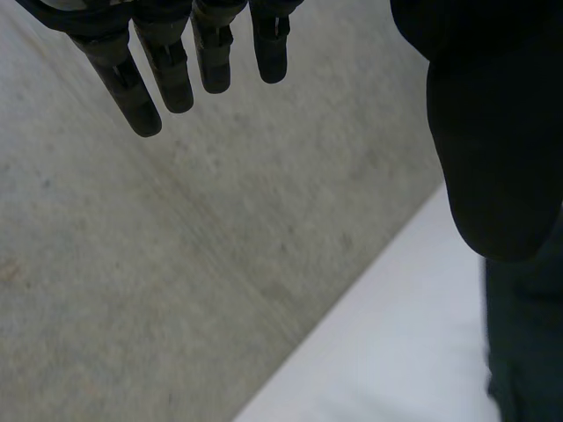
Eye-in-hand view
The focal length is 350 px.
Seen from the camera, which is farther off, pixel column 356, row 22 or pixel column 234, row 371?
Answer:
pixel column 356, row 22
If I'm looking through this camera, how far away is pixel column 232, row 55 in cm? Round it.
Answer:
71 cm
I need to know which is nearer the camera, pixel column 331, row 226 or pixel column 379, row 403.
Answer:
pixel column 379, row 403
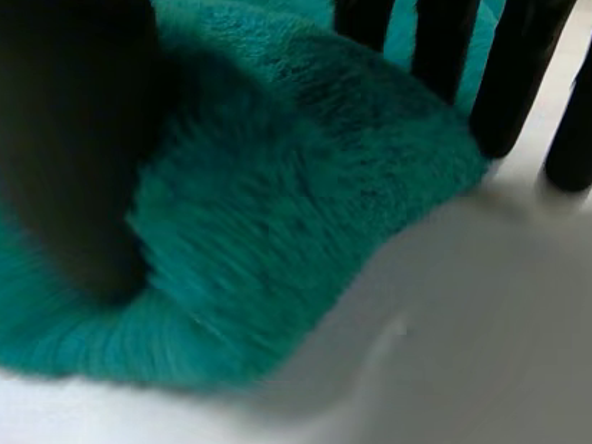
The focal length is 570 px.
Seen from the camera, which is farther off, pixel column 563, row 332 or pixel column 513, row 210?
Answer:
pixel column 513, row 210
If I'm looking through this camera, how far away is pixel column 522, row 160 in cm? Round it.
Answer:
19 cm
I need to know which is nearer the camera, pixel column 571, row 269 or pixel column 428, row 227.
Answer:
pixel column 571, row 269
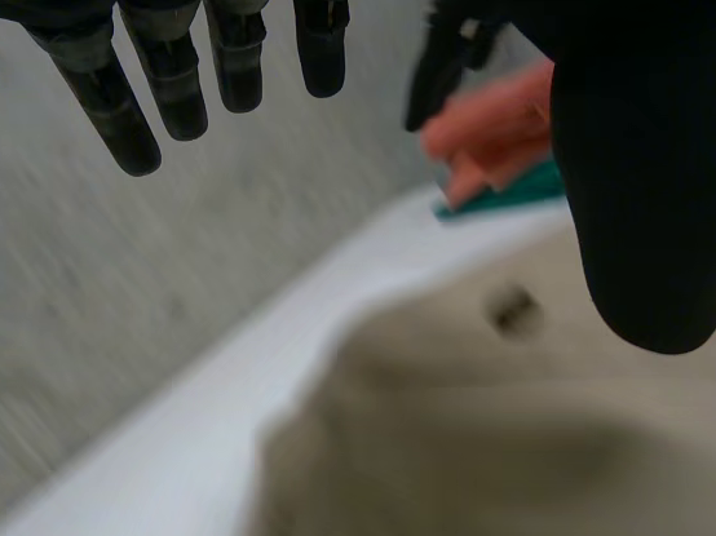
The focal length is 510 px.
Seen from the camera, which is farther off, pixel column 480, row 155 or pixel column 328, row 233?
Answer:
pixel column 328, row 233
If I'm looking through this camera, how far away is pixel column 51, row 123 in cm? Round it.
Answer:
55 cm
I need to know which is nearer the camera, pixel column 141, row 215 or pixel column 14, row 497.
Answer:
pixel column 14, row 497
